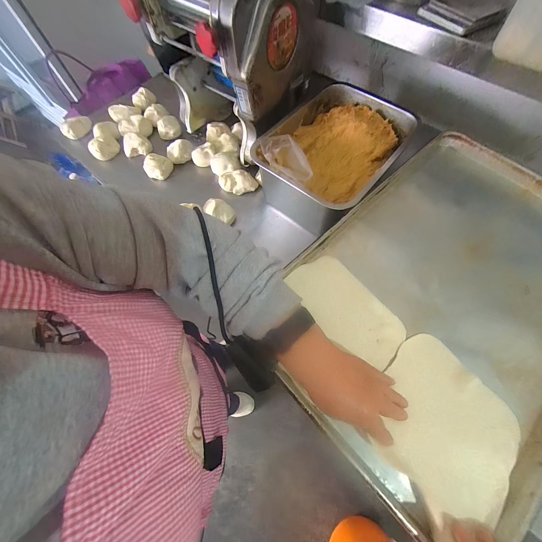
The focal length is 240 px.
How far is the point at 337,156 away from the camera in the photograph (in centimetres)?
60.0

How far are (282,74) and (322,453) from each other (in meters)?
1.341

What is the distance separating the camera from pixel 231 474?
1038 mm

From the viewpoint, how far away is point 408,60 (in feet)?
2.467

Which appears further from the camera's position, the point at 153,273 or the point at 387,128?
the point at 387,128

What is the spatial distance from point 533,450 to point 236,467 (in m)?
1.085

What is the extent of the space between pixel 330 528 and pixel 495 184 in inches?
51.87

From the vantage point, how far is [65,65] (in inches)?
38.21

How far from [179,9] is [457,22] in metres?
0.506

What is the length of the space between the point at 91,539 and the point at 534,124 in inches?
43.51

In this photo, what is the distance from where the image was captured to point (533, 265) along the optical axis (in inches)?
16.46

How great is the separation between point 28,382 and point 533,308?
601 millimetres

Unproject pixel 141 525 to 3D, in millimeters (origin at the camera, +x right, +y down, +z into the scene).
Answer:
(-91, 179, 171)

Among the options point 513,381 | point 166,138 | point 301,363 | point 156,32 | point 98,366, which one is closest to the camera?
point 98,366

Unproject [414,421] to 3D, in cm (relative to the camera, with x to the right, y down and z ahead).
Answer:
(18.8, 19.7, 31.8)

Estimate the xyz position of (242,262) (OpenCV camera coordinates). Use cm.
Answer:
(-3.0, -0.9, 25.9)

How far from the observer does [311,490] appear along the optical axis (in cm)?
102.4

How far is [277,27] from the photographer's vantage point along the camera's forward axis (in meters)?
0.445

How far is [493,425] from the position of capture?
0.316 m

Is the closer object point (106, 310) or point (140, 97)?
point (106, 310)

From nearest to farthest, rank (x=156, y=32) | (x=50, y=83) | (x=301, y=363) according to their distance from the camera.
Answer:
(x=301, y=363) → (x=156, y=32) → (x=50, y=83)

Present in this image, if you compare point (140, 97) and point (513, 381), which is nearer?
point (513, 381)

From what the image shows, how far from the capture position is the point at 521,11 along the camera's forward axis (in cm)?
33.5
